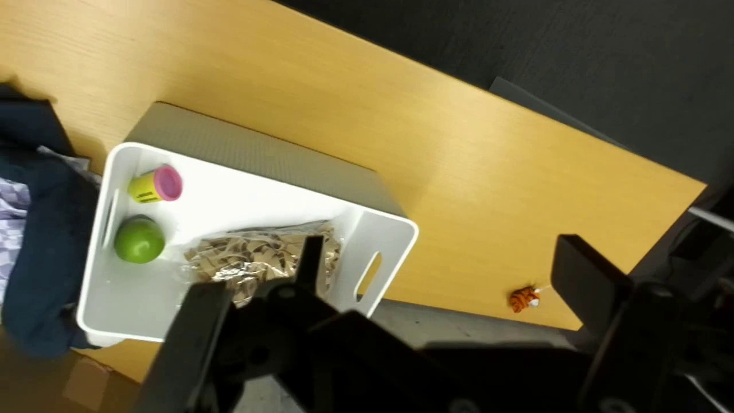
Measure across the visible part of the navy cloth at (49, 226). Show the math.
Physical size ≈ 33.3 cm
Opposite edges: (49, 102), (49, 356)
Size in pixels = 356 - 102 = 254 px
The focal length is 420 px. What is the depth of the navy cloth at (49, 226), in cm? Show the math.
Depth = focal length · physical size / size in pixels = 420 · 33.3 / 254 = 55.1 cm
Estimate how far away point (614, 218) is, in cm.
85.5
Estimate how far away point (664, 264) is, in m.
2.091
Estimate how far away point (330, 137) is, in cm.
63.5
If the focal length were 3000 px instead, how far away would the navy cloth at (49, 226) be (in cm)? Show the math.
Depth = focal length · physical size / size in pixels = 3000 · 33.3 / 254 = 393.3 cm
